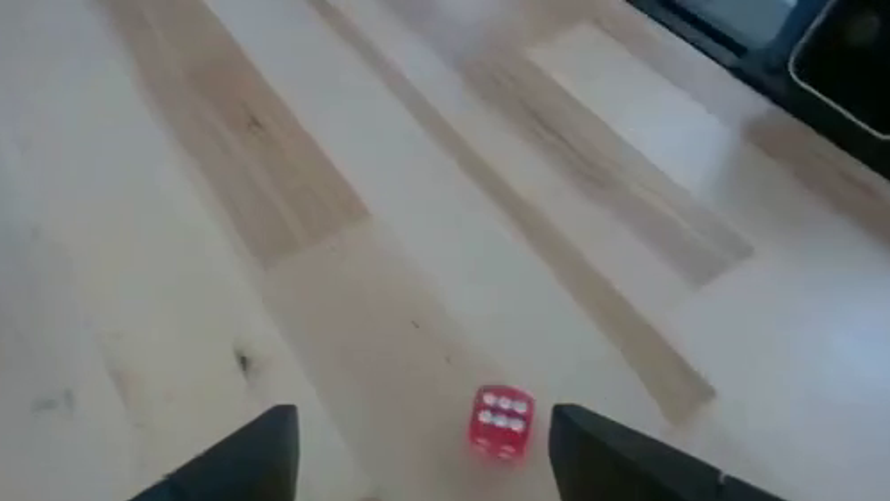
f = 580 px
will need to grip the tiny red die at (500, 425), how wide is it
0.014 metres

